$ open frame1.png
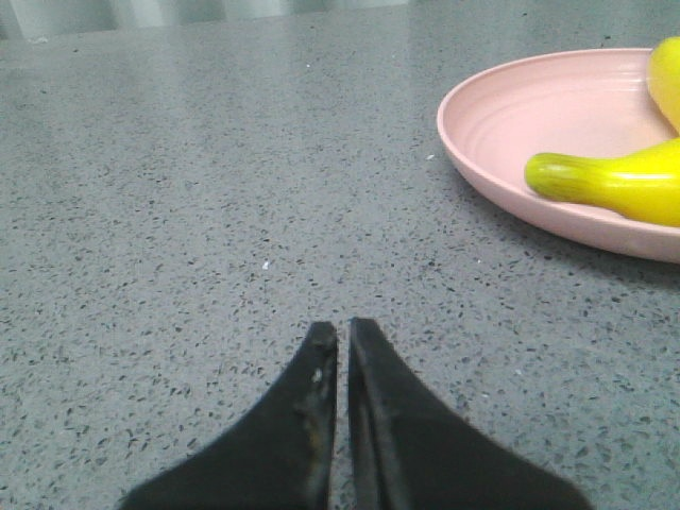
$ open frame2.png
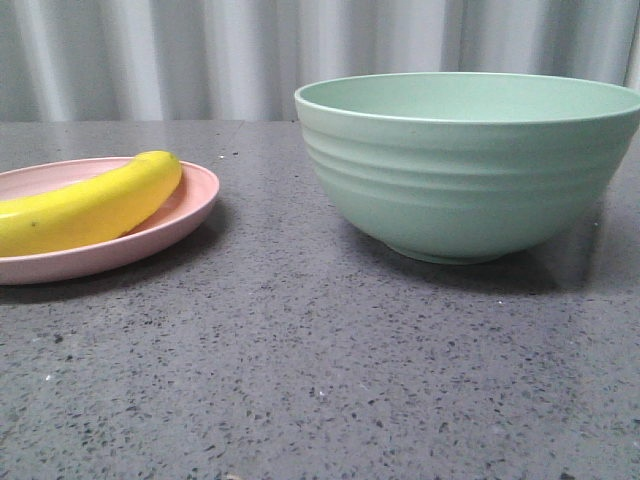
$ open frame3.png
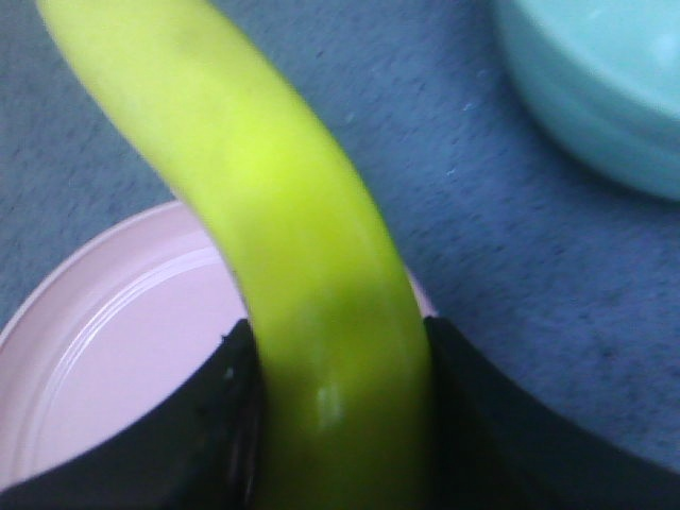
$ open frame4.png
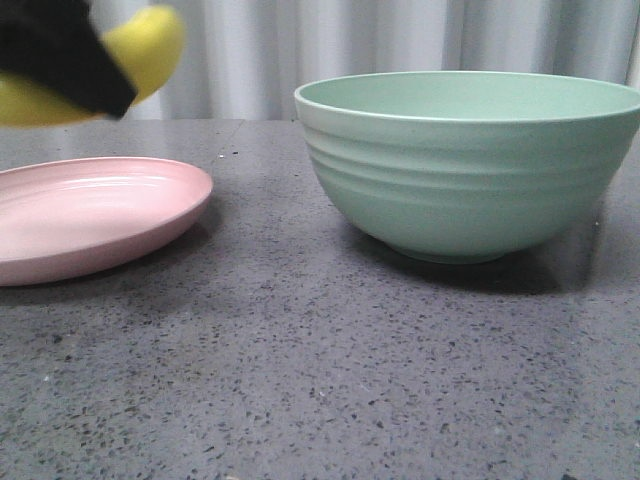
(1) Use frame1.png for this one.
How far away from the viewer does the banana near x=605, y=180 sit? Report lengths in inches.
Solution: Approx. 7.3 inches.
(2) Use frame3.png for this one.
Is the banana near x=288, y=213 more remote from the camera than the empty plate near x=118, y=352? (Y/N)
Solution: N.
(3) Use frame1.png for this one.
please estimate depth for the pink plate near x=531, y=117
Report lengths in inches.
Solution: Approx. 12.2 inches.
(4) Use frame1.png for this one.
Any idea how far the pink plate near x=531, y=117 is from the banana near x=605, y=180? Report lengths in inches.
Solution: Approx. 5.3 inches.
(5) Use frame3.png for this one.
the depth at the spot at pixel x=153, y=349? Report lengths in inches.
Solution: Approx. 8.9 inches.
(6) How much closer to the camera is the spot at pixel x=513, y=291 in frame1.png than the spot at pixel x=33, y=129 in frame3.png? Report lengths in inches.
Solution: 3.5 inches.
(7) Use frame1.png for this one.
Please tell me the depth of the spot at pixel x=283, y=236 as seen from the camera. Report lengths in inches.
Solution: Approx. 9.4 inches.
